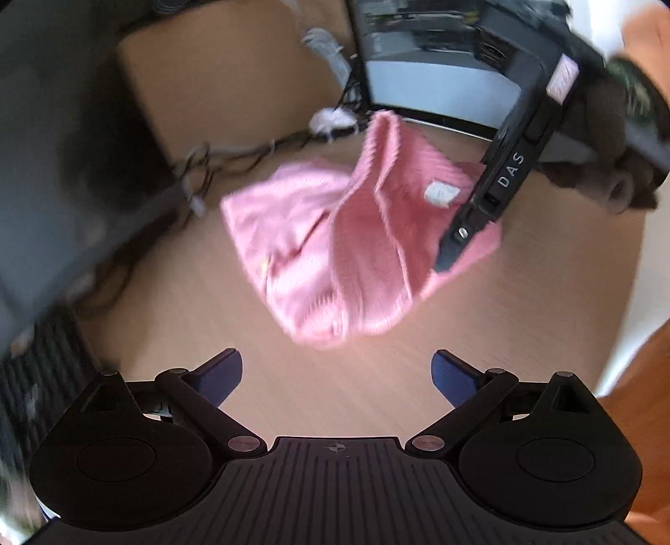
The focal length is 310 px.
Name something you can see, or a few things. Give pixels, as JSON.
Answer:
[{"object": "garment", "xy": [335, 252]}, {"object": "white label", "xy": [441, 193]}]

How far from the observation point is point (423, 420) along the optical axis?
0.181 m

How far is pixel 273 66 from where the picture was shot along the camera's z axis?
0.426m

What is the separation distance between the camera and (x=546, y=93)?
11.1 cm

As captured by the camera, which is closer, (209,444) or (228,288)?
(209,444)

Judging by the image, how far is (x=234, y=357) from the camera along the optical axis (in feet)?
0.388

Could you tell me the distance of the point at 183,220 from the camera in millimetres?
409

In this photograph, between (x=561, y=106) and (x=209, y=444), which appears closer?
(x=209, y=444)

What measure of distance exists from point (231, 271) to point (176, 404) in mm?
254

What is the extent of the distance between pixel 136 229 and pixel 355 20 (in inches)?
17.78

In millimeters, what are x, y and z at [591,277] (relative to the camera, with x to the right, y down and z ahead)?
(228, 0, 212)

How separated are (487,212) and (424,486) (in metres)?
0.146

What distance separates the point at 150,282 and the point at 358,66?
1.557 ft

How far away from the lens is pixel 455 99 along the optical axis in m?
0.375

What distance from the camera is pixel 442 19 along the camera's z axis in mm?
309

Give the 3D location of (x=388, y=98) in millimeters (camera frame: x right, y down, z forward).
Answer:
(89, -304, 467)

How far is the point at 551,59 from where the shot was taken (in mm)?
106

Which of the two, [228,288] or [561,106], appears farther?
[228,288]
